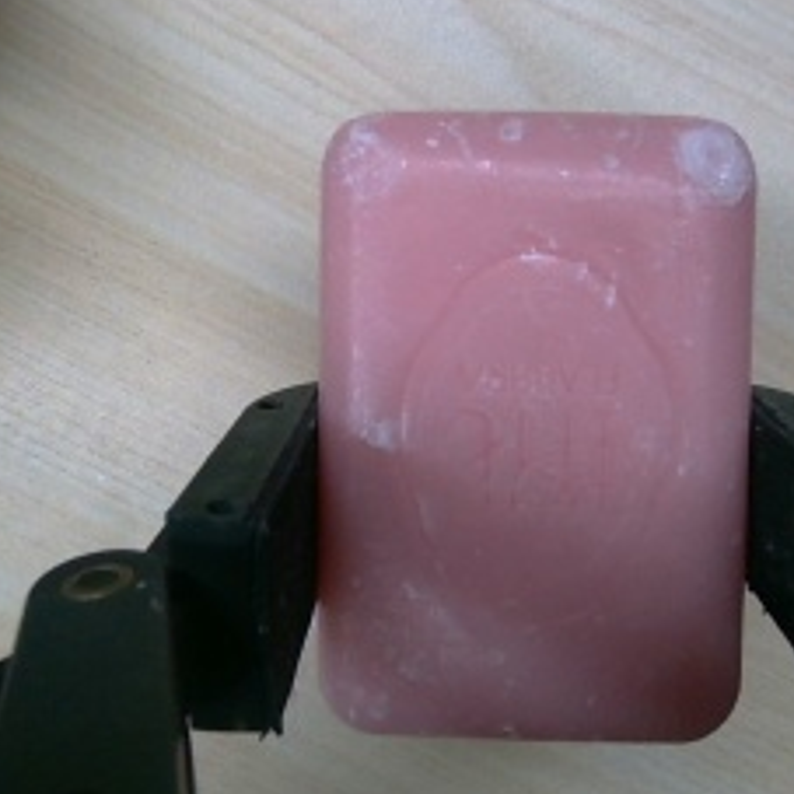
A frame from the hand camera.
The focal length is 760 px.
How long is the pink soap bar in reality? 3 inches
From this photo, how wide is the pink soap bar? 2 inches
How far away from the viewer does the pink soap bar sit? 3 inches
